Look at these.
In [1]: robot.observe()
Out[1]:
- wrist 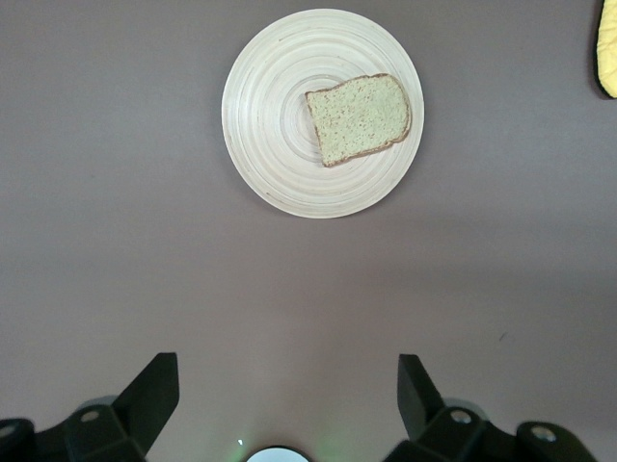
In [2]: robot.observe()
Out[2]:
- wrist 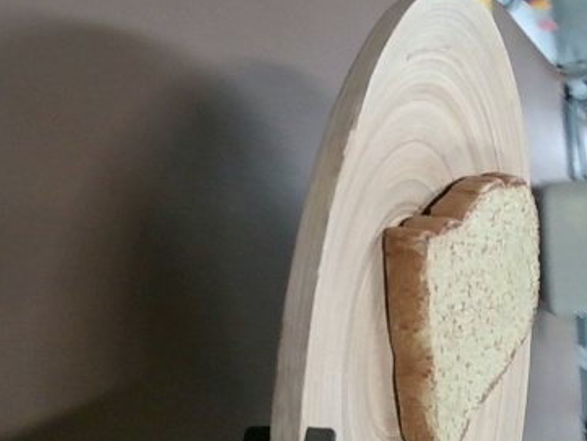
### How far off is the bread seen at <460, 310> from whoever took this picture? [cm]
27.4 centimeters

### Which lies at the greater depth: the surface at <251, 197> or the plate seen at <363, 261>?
the surface at <251, 197>

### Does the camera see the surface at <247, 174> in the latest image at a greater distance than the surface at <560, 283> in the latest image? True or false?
false

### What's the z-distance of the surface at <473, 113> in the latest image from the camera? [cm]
29.8 centimeters

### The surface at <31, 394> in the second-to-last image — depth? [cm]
70.7 centimeters

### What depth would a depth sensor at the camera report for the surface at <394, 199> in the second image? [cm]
25.1 centimeters

